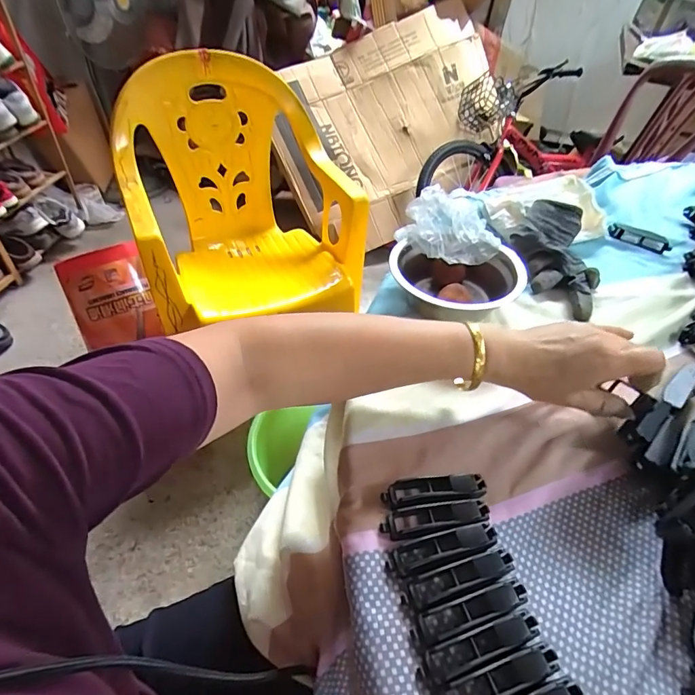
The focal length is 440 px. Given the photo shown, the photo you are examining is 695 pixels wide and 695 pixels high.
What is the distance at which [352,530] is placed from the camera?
309mm

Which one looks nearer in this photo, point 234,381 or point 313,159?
point 234,381

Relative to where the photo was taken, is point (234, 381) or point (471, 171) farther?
point (471, 171)

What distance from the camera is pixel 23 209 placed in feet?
5.907

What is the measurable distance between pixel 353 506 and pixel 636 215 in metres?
0.607

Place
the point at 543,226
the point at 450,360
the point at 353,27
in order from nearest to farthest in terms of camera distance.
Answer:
the point at 450,360 → the point at 543,226 → the point at 353,27

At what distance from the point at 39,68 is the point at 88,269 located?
5.511ft

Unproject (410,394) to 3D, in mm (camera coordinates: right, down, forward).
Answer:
(57, 43, 394)

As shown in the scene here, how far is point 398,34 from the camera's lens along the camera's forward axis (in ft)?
6.885

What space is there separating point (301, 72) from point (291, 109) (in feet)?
3.611

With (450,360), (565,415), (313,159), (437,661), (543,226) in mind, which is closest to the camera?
(437,661)

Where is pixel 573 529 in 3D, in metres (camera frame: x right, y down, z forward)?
(0.164, 0.132, 0.318)

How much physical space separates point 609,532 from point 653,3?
2.680 meters

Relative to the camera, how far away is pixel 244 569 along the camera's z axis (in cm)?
39.2

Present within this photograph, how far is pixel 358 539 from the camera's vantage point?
0.303 m

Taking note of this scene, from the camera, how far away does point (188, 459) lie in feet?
3.974

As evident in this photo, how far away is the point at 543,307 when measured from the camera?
19.13 inches

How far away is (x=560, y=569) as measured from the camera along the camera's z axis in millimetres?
298

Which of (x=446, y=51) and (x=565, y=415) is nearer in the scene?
(x=565, y=415)

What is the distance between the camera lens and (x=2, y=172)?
5.960 ft

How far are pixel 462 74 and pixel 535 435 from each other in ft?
7.577

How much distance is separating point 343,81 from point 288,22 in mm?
504

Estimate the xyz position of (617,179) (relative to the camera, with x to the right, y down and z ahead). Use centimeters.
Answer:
(42.9, -26.7, 69.4)
